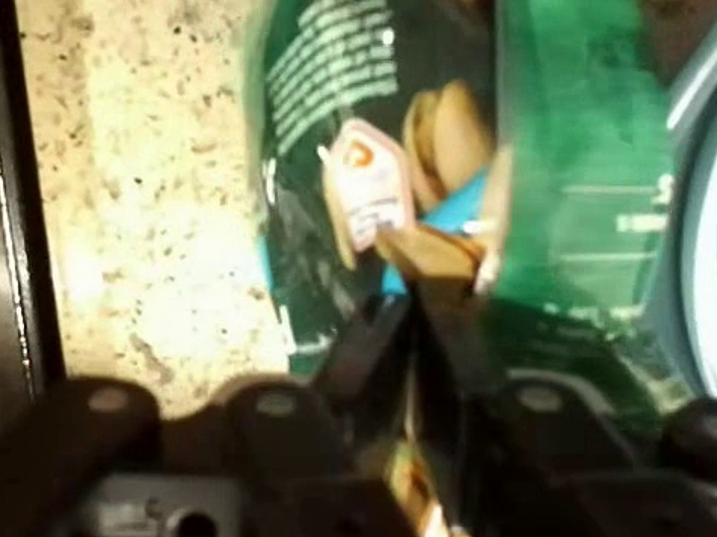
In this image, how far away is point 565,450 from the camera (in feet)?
0.40

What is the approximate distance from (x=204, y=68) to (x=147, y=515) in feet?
0.73

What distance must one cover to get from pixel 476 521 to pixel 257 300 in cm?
21.4

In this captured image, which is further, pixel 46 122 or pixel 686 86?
pixel 46 122

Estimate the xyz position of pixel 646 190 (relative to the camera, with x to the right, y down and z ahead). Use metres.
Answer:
(0.039, -0.011, 0.159)

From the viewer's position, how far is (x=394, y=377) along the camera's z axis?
0.507 ft

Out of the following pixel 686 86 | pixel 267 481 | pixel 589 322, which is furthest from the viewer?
pixel 686 86

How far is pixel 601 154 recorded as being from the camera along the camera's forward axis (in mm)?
159

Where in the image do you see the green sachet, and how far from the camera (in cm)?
(584, 85), 16.4 cm

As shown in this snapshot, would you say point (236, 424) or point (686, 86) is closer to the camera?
point (236, 424)

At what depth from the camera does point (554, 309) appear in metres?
0.16

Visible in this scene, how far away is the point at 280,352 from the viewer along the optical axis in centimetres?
35.6

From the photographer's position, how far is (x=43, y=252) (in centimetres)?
34.9

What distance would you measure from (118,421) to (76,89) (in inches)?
8.67

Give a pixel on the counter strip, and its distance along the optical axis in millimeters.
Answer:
(138,85), 317 millimeters

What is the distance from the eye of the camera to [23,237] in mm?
333

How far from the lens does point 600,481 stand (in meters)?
0.11

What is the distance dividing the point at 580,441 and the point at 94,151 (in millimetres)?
234

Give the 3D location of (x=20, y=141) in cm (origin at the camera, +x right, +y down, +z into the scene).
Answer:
(-10.3, -3.9, 32.8)
